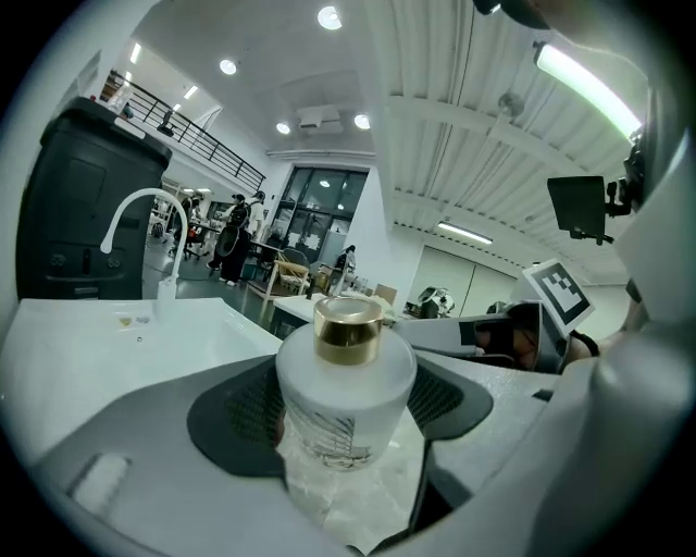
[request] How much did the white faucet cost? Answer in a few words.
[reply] Can't tell from the photo.
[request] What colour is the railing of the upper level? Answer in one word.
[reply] Black
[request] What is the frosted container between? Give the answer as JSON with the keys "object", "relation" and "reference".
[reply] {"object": "frosted container", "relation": "between", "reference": "dark gripper fingers"}
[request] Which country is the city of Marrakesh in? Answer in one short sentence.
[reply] Marrakesh is in Morocco.
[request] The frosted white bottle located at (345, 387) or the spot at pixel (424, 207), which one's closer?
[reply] Going with the frosted white bottle located at (345, 387).
